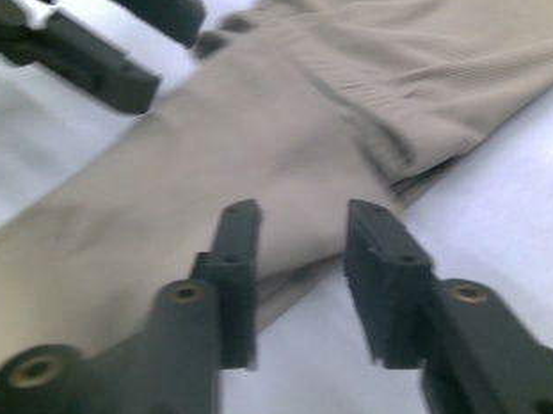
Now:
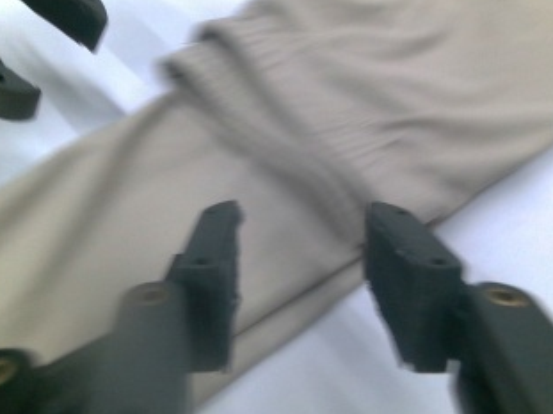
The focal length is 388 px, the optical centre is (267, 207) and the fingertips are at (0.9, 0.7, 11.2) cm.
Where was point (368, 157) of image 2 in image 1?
[389, 104]
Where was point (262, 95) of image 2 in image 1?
[283, 66]
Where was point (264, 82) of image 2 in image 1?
[284, 55]
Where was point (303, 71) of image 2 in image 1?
[318, 44]
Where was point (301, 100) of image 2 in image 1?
[319, 66]
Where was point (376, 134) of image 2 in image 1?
[394, 87]
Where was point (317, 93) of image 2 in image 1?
[333, 59]
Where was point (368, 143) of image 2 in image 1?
[388, 94]
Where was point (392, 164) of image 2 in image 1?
[412, 108]
